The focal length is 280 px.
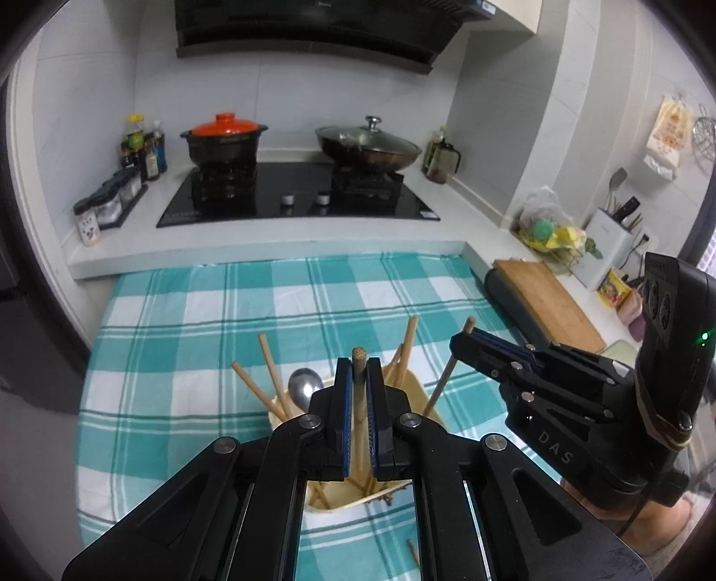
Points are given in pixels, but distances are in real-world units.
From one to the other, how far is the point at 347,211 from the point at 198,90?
71.2cm

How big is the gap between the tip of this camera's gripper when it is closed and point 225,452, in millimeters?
77

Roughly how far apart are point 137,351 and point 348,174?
68.6 cm

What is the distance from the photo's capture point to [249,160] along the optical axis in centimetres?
65.9

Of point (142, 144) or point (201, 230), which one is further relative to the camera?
point (142, 144)

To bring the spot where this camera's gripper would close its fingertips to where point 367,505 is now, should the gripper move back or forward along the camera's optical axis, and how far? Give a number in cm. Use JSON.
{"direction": "forward", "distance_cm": 14.0}

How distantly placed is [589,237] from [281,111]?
44.36 inches

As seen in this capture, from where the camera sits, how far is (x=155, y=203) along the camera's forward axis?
58.2 centimetres

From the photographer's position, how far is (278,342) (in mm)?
429

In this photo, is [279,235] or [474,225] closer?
[279,235]

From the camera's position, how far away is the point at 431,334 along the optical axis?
49.9cm

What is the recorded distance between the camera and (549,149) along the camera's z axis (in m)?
0.618

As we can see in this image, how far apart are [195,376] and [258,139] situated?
0.617 metres

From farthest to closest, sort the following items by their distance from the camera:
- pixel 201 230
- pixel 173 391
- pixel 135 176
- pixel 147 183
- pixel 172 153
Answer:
pixel 172 153 > pixel 147 183 > pixel 135 176 > pixel 201 230 > pixel 173 391

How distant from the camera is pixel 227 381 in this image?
1.181ft

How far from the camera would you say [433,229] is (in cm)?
69.3

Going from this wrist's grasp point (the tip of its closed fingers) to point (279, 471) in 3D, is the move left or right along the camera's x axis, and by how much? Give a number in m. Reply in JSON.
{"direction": "left", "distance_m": 0.019}

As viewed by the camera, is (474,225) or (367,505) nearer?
(367,505)

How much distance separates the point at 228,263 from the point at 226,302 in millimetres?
109

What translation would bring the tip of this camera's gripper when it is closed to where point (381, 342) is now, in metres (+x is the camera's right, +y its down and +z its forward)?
(0.045, 0.044, 0.337)

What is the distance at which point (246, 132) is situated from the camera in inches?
22.31

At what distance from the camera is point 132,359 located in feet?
1.103

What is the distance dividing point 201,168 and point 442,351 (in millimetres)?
734

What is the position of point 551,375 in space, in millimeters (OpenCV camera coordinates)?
(117, 48, 131)

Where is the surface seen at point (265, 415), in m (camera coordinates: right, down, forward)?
(-0.123, 0.163, 0.337)

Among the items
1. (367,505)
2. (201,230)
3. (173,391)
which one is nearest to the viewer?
(367,505)

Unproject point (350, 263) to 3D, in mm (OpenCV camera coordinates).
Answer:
(-12, -71, 600)
